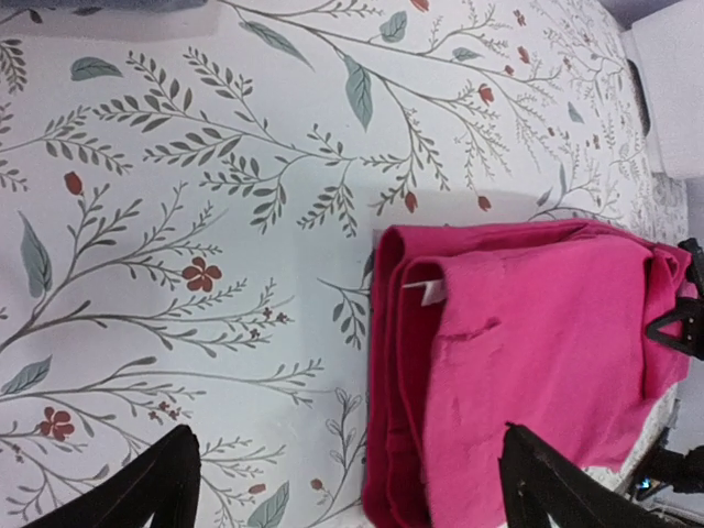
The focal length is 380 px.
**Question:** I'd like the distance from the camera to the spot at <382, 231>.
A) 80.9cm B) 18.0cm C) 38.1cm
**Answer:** B) 18.0cm

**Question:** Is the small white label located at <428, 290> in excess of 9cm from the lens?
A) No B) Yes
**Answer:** B) Yes

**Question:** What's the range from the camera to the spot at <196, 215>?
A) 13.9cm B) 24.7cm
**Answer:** A) 13.9cm

